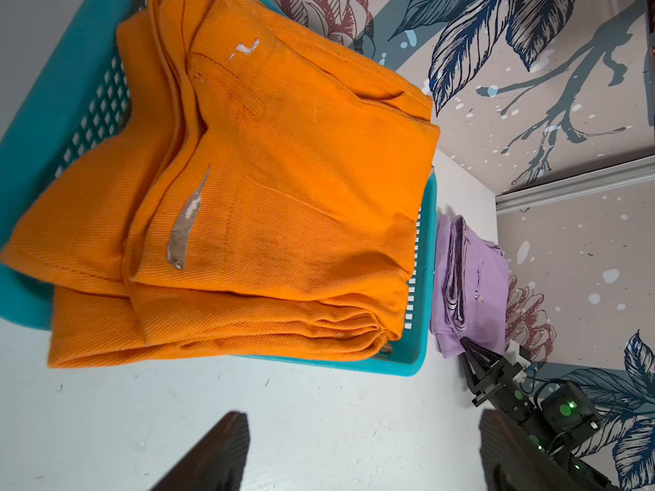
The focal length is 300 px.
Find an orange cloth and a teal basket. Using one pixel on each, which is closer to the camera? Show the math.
Orange cloth: at (224, 234), depth ≈ 19.3 cm
Teal basket: at (74, 109), depth ≈ 15.7 cm
Compare the depths: 15.7 < 19.3
Closer to the camera: teal basket
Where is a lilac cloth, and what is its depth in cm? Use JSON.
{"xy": [472, 269], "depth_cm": 65.6}
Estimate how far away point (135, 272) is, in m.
0.152
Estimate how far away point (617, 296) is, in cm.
70.0
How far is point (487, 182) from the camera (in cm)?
84.8
